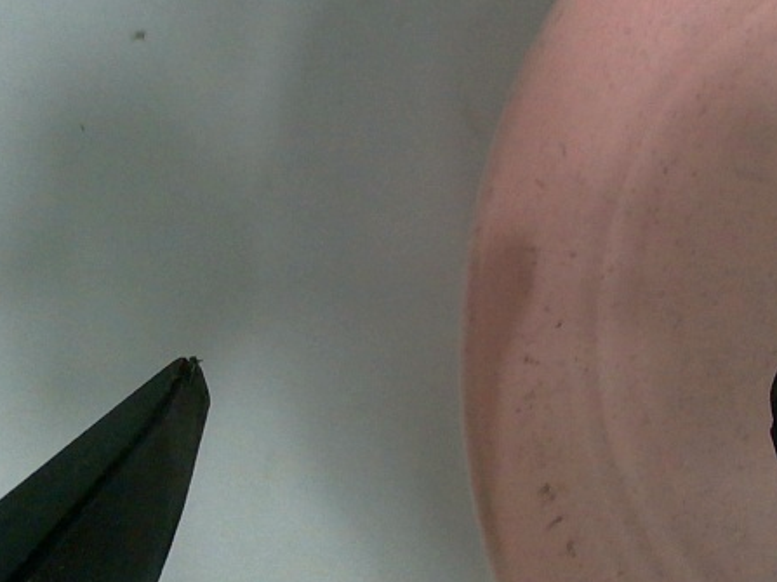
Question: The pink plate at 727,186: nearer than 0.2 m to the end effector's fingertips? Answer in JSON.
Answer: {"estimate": true}

